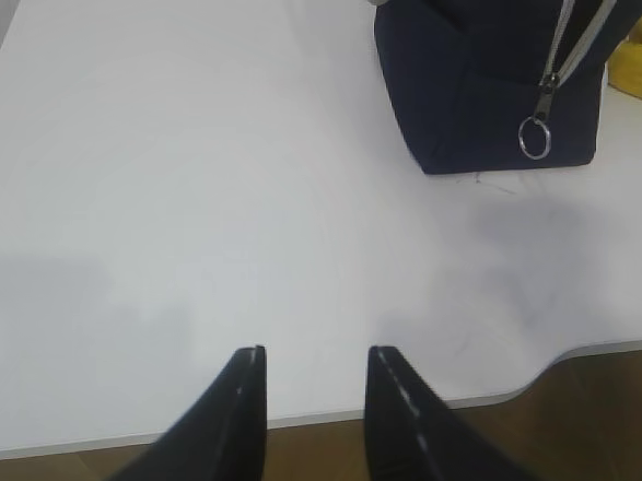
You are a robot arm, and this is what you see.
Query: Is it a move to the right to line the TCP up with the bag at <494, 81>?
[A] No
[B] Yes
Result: B
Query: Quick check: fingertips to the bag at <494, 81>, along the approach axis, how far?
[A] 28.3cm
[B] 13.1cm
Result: A
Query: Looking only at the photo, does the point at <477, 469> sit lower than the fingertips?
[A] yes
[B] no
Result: A
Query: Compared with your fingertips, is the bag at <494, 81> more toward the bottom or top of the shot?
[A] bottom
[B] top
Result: B
